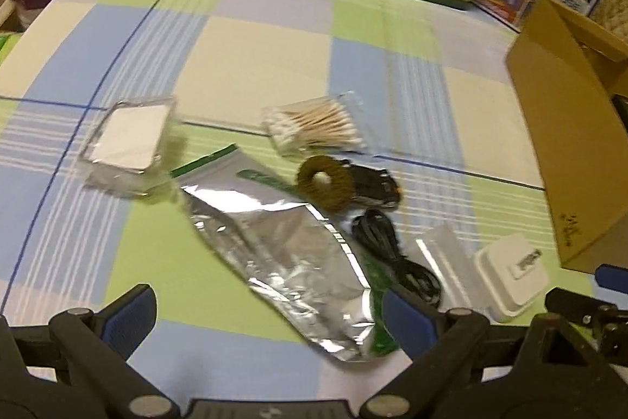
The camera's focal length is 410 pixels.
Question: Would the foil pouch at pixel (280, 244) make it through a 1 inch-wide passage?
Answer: no

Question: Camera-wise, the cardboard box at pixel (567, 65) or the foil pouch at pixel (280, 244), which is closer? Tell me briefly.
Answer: The foil pouch is closer.

